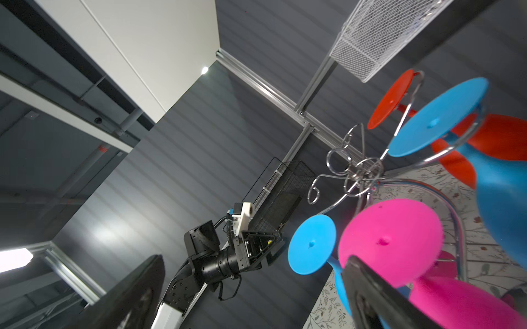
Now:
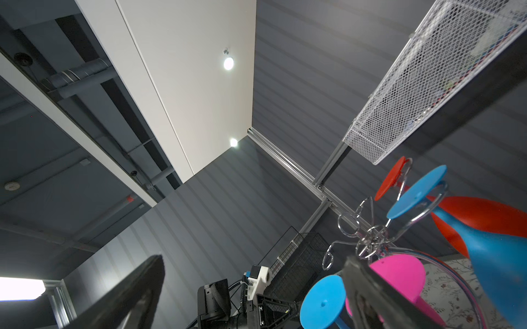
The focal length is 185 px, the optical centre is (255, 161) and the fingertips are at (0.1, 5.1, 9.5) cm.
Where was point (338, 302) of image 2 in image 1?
[327, 244]
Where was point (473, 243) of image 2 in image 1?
[490, 176]
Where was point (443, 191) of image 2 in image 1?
[479, 118]
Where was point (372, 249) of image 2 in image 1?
[363, 184]
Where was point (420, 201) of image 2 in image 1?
[441, 136]
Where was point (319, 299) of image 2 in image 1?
[307, 240]
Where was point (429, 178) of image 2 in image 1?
[454, 100]
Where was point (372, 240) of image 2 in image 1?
[364, 175]
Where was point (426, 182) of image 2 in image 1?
[448, 105]
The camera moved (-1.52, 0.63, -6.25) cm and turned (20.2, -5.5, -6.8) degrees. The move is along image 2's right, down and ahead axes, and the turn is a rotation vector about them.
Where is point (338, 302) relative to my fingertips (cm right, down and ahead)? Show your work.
In image 1: (327, 244)
Lens distortion: small
With the camera's turn undone = (327, 244) rotated by (-20.2, 5.5, 6.8) degrees = (355, 363)
Disparity in y = 363 - 302 = 61 px
Pixels from centre = 363 - 161 = 202 px
Depth = (focal length * move down - pixels from centre * move ahead) / disparity = (185 * 0.63 - 202 * (-6.25)) / 61 = (116.55 - (-1262.5)) / 61 = 1379.05 / 61 = 22.6 cm
Right of the camera ≈ 10.2 cm
Down from the camera ≈ 16.1 cm
Offset = (right, down, depth) - fingertips = (10.2, 16.1, 22.6) - (0.1, 5.1, 9.5) = (10.1, 11.0, 13.1) cm
If I closed now, would that point be between the fingertips? no
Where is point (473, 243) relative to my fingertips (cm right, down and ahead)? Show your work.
In image 1: (490, 176)
Lens distortion: small
With the camera's turn undone = (490, 176) rotated by (-20.2, 5.5, 6.8) degrees = (575, 295)
Disparity in x = 575 - 473 = 102 px
Pixels from centre = 575 - 255 = 320 px
Depth = (focal length * move right - pixels from centre * move ahead) / disparity = (185 * (-1.52) - 320 * (-6.25)) / 102 = (-281.2 - (-2000)) / 102 = 1718.8 / 102 = 16.9 cm
Right of the camera ≈ 20.0 cm
Down from the camera ≈ 7.0 cm
Offset = (right, down, depth) - fingertips = (20.0, 7.0, 16.9) - (0.1, 5.1, 9.5) = (19.9, 1.9, 7.4) cm
If I closed now, would that point be between the fingertips? no
